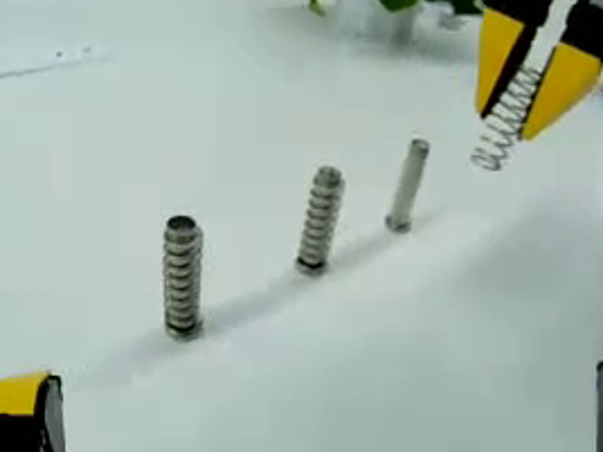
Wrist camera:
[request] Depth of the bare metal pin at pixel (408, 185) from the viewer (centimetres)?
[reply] 28.1 cm.
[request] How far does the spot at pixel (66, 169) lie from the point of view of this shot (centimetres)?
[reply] 29.5 cm.
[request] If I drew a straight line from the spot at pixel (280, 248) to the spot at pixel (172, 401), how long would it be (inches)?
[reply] 4.5 in.
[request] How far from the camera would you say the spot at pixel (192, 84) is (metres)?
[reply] 0.444 m.
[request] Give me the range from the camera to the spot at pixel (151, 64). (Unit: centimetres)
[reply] 47.2 cm.
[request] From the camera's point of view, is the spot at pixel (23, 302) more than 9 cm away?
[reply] Yes.
